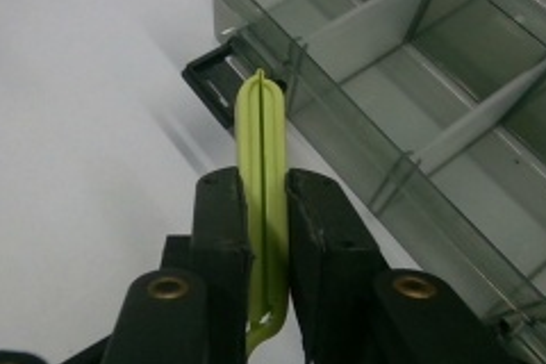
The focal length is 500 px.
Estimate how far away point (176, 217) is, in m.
0.17
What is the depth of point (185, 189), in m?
0.17
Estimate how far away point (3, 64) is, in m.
0.20
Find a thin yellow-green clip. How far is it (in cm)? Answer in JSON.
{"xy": [260, 176], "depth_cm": 8.8}
